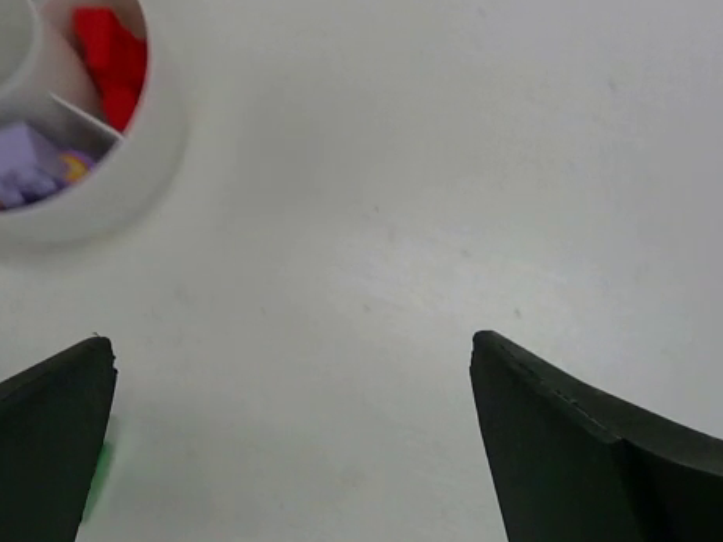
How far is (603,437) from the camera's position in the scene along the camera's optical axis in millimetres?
85

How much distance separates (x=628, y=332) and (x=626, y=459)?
311 mm

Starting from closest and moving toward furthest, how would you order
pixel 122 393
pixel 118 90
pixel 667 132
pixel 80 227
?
pixel 118 90 < pixel 80 227 < pixel 122 393 < pixel 667 132

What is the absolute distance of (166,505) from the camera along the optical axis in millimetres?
338

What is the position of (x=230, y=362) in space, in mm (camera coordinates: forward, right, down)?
(350, -75, 52)

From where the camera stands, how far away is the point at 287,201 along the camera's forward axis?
0.366 metres

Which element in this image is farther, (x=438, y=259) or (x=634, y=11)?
(x=634, y=11)

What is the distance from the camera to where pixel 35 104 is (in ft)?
0.854

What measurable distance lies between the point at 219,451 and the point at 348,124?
205 mm

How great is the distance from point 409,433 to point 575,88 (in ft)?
0.752

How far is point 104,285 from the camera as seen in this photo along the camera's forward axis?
35.3 centimetres

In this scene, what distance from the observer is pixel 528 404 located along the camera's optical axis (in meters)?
0.112

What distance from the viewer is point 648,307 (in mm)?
368

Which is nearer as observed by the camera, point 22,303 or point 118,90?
point 118,90

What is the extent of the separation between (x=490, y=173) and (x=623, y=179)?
3.11 inches

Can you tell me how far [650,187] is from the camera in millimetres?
378

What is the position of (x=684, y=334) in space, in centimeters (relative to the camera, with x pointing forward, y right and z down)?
(36.7, 18.4, 3.6)

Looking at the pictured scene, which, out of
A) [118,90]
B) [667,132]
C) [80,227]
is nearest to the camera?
[118,90]

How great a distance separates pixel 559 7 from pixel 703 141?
119 mm

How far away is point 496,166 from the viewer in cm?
37.5

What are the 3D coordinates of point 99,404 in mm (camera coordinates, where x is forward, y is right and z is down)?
(134, -59, 30)
